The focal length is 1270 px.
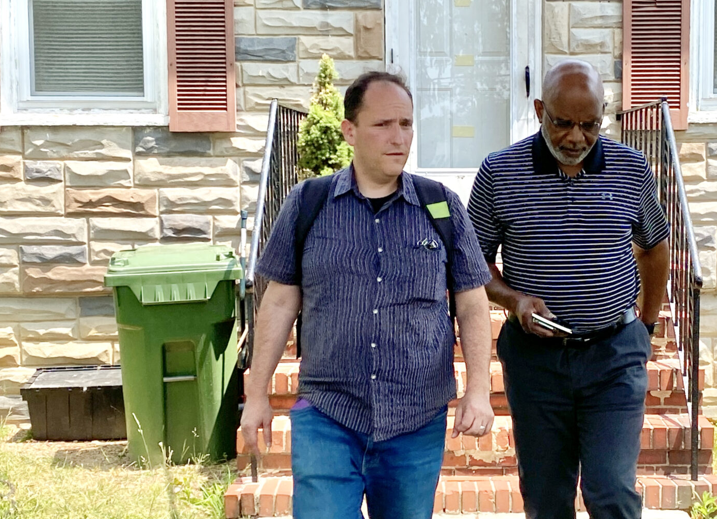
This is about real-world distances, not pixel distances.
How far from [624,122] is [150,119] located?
2.91 m

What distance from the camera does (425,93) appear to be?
8.26 meters

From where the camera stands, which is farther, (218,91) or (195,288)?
(218,91)

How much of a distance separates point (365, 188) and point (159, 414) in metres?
3.57

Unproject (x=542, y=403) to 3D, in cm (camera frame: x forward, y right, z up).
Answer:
(363, 53, -41)

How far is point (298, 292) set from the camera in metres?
3.45

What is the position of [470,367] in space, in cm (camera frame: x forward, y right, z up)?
(336, 30, -29)

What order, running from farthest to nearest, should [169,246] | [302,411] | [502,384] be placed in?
[169,246]
[502,384]
[302,411]

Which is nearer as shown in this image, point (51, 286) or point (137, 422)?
point (137, 422)

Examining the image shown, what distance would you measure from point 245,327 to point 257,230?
871 millimetres

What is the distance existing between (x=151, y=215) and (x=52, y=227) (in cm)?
62

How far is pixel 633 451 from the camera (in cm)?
355

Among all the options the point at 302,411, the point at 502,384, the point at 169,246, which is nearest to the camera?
the point at 302,411

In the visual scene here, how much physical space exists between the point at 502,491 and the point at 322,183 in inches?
97.8

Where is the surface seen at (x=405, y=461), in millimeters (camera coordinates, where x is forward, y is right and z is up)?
(3339, 123, -533)

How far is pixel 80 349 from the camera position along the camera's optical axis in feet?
26.5

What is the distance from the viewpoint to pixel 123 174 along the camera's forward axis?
26.2ft

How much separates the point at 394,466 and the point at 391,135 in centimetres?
87

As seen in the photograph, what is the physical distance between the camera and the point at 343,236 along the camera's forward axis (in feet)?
11.1

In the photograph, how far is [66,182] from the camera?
801cm

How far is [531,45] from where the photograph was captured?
26.3ft

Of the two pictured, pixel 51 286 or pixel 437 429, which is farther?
pixel 51 286

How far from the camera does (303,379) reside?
11.1ft
